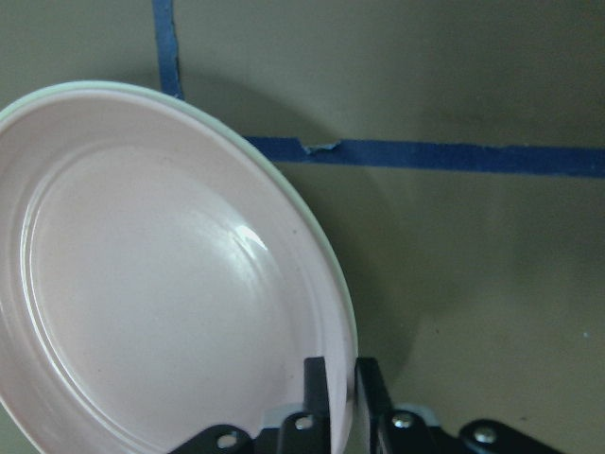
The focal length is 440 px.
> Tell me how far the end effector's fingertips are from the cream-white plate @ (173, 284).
Roughly 9 cm
